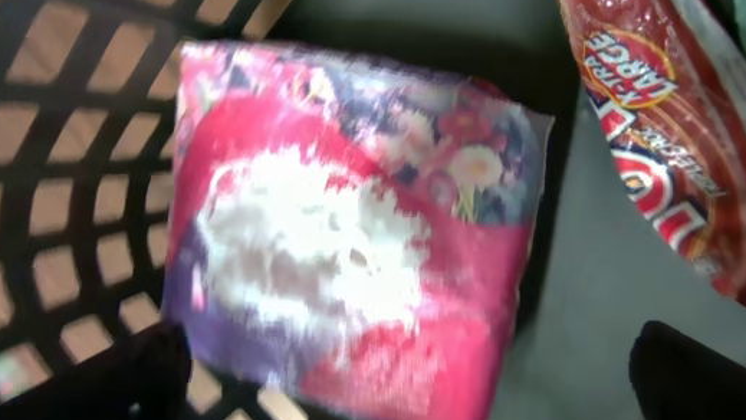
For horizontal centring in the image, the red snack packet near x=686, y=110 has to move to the left.
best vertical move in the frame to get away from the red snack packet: down
